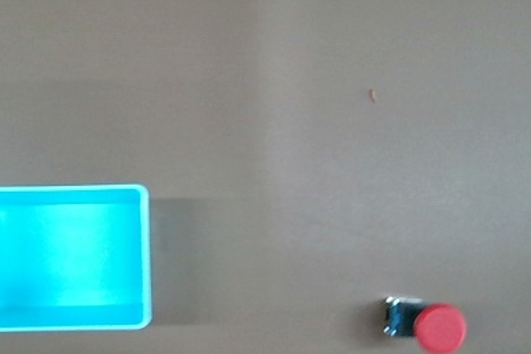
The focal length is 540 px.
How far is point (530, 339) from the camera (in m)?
0.479
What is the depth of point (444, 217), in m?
0.477
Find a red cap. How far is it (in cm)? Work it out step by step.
Location: (441, 328)
Endpoints: (415, 329), (466, 329)
Span in the image = 466 - 415 = 51 px
True span ~ 4.0 cm
Distance from the camera = focal length * true span / span in the image = 540 * 4.0 / 51 = 42.4 cm
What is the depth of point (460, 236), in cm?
47.7
